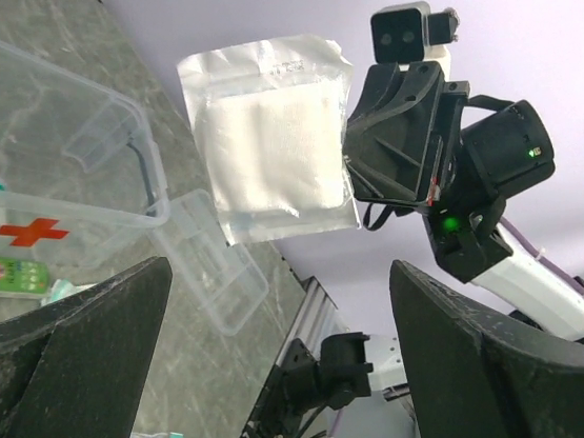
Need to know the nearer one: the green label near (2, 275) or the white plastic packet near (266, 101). the white plastic packet
